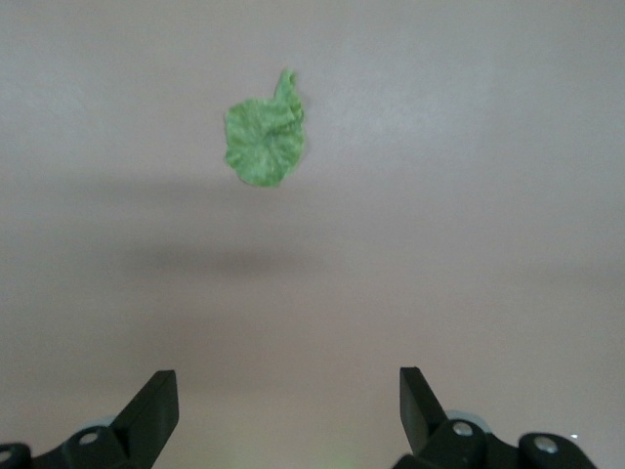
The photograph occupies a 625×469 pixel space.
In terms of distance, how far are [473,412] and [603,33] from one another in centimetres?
55.9

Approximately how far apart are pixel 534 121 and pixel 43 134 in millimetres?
641

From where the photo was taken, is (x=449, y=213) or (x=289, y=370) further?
(x=289, y=370)

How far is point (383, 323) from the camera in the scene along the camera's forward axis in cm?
55.8

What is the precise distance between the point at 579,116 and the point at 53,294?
2.508 feet

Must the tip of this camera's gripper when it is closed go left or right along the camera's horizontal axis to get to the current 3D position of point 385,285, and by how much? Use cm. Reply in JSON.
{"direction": "right", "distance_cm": 11.2}

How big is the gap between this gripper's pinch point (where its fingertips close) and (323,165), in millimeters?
371

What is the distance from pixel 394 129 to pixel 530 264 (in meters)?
0.277

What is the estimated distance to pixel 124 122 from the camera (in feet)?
1.591

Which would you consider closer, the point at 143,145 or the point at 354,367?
the point at 143,145

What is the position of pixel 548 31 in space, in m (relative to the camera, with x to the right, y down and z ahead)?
(0.289, -0.253, 0.463)

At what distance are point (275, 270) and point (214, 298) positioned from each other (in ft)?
0.328

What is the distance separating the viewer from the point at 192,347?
56.4cm

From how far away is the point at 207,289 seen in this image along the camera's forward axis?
54.2 centimetres

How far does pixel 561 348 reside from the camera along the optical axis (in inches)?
22.49

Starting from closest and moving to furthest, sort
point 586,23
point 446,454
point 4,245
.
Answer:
1. point 446,454
2. point 586,23
3. point 4,245

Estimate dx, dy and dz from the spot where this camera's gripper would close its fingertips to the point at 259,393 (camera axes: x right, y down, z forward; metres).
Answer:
(-0.075, 0.184, 0.421)

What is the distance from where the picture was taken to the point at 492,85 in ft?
1.569

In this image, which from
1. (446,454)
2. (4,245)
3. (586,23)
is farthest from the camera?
(4,245)

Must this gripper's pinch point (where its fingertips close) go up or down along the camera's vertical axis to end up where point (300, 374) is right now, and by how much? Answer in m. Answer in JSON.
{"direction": "down", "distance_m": 0.152}

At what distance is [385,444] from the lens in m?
0.612

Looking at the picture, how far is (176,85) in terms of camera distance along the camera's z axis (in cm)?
47.5

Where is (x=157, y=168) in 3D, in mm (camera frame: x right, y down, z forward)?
(-208, -90, 500)

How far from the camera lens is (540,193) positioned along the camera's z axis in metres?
0.513

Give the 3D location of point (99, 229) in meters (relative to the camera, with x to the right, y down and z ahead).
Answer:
(-0.298, -0.010, 0.519)

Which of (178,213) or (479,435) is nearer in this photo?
(479,435)

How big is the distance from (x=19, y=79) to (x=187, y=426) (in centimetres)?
54.4
